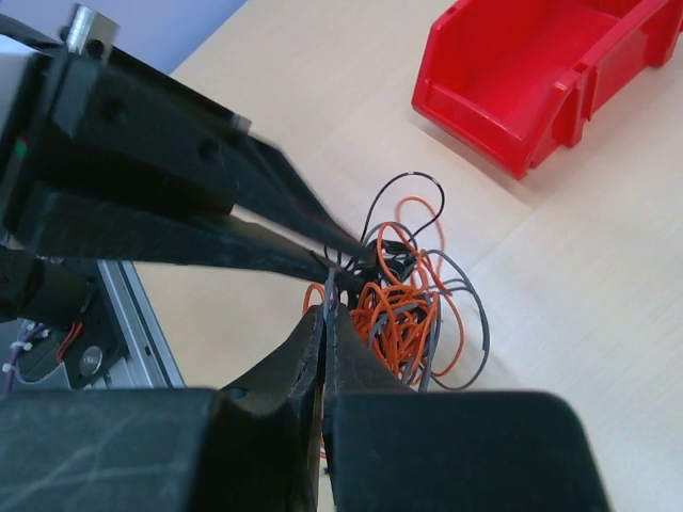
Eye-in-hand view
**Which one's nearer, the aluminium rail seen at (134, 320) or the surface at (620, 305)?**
the surface at (620, 305)

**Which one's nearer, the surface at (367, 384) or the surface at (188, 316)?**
the surface at (367, 384)

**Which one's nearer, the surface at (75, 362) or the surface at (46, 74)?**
the surface at (46, 74)

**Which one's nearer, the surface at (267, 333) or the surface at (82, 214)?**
the surface at (82, 214)

